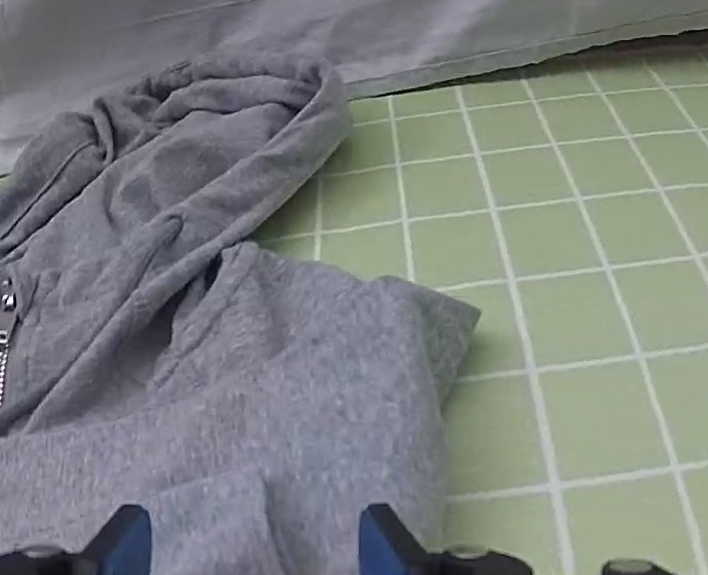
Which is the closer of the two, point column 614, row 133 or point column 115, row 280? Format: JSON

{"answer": "point column 115, row 280"}

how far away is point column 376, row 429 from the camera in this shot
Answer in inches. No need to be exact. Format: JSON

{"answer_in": 8}

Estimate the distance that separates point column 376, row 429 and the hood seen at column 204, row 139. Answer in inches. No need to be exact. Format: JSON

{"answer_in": 8}

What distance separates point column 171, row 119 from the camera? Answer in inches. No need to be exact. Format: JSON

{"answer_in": 16}

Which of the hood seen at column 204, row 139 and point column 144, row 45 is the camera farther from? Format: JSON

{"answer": "point column 144, row 45"}

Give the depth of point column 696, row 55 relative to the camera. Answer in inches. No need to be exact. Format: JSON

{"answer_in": 16}

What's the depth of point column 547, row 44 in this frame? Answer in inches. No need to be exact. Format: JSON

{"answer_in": 16}

